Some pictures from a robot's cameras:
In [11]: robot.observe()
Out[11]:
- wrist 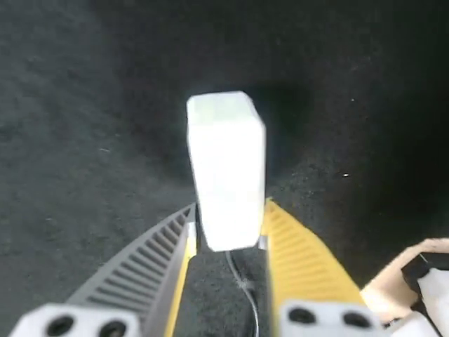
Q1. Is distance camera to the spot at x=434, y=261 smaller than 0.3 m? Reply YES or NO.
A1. YES

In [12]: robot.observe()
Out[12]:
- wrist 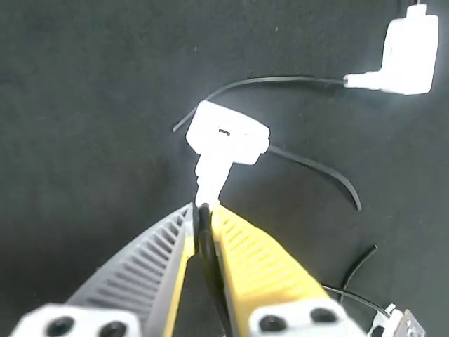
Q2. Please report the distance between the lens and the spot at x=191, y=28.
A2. 0.20 m

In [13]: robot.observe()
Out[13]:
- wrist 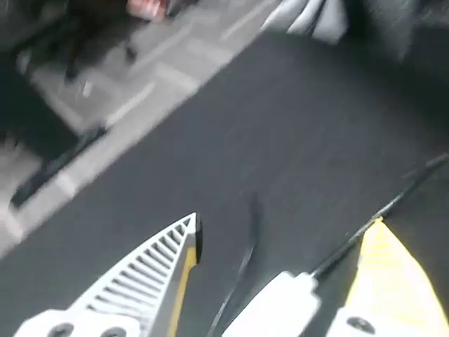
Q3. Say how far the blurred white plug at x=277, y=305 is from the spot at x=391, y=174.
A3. 0.13 m

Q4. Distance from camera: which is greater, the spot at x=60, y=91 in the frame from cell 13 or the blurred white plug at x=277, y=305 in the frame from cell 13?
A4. the spot at x=60, y=91 in the frame from cell 13

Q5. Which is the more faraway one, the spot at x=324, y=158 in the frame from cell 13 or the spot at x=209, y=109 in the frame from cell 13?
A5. the spot at x=209, y=109 in the frame from cell 13

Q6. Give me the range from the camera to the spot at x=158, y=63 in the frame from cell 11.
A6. 0.11 m

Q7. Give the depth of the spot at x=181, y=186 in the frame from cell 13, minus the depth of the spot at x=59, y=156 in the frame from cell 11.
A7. 0.16 m

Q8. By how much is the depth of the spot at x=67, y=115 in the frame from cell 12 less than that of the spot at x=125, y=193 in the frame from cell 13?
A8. 0.12 m

